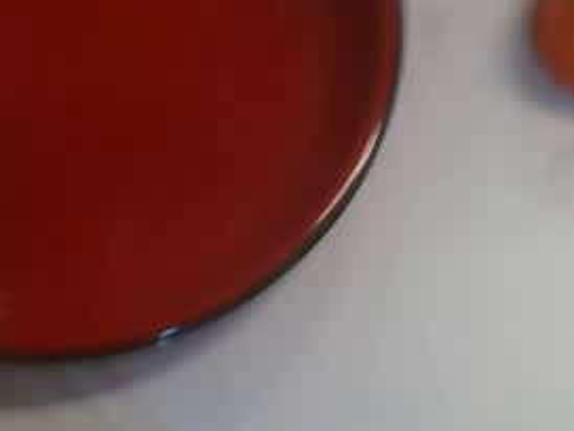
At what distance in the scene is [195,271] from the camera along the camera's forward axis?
1.348 ft

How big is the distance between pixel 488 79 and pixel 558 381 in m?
0.113

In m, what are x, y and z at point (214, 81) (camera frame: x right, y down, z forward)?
(-0.025, -0.047, 0.443)

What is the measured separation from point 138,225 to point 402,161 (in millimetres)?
100

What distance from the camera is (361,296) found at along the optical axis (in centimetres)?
43.8

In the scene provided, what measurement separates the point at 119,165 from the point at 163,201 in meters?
0.020

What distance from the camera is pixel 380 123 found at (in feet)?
1.372

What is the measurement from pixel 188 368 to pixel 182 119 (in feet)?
0.279

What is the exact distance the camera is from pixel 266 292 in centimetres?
43.2

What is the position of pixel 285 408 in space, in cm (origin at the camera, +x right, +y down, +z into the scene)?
(0.0, 6.4, 42.1)

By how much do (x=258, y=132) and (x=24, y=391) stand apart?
4.62 inches

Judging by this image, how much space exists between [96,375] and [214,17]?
0.436ft

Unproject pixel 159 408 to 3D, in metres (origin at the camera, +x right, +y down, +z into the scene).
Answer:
(-0.042, 0.063, 0.415)

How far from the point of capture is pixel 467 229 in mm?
451

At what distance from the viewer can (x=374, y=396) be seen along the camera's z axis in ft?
1.402

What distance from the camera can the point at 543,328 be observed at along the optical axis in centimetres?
44.4

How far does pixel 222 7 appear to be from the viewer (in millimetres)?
454

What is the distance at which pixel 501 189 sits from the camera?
1.502ft
